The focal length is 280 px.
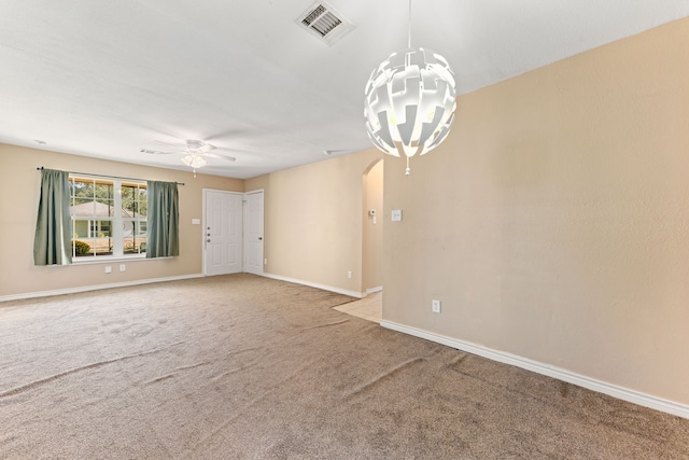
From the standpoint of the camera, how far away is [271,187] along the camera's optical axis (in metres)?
6.50

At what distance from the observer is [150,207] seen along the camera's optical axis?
5.72m

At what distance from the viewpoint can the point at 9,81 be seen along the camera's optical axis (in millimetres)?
2422

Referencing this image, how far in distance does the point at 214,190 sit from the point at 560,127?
6.66 meters

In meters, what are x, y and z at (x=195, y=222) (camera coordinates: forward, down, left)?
(6.41, -0.18, 3.48)

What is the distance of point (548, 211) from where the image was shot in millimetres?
2248

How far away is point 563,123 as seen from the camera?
2.18 meters

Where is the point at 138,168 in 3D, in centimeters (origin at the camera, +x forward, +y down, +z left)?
(560, -125, 420)

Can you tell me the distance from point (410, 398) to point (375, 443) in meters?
0.50

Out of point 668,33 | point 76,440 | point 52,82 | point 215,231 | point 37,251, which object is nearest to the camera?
point 76,440

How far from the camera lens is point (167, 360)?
2.47 m

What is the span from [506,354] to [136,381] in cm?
307

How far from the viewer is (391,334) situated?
10.2 ft

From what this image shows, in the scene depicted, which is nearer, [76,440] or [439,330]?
[76,440]

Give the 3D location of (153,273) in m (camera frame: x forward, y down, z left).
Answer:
(5.84, 0.91, 4.05)

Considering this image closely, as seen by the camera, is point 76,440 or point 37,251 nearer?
point 76,440

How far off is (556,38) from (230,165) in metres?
5.33

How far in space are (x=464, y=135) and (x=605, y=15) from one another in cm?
115

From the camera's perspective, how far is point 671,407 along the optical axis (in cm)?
179

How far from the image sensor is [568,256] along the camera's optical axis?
7.08 feet

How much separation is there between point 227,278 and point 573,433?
6.25 meters

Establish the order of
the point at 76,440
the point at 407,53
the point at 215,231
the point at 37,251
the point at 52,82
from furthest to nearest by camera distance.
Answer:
the point at 215,231
the point at 37,251
the point at 52,82
the point at 76,440
the point at 407,53
